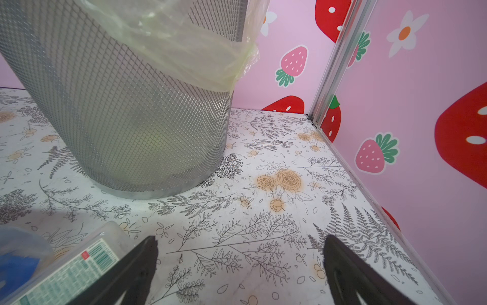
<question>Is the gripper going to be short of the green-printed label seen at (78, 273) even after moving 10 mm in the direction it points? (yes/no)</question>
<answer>yes</answer>
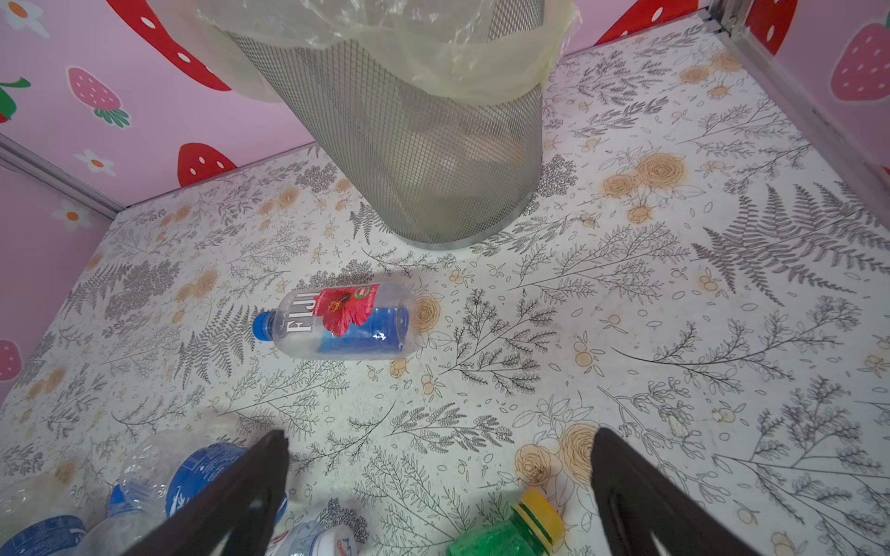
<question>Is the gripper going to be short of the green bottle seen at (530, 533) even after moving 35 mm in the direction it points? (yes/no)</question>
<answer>yes</answer>
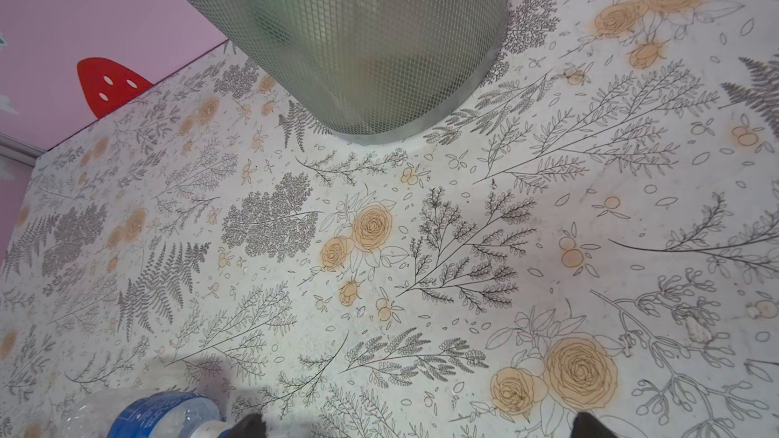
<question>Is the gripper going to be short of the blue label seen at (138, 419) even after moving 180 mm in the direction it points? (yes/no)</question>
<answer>no</answer>
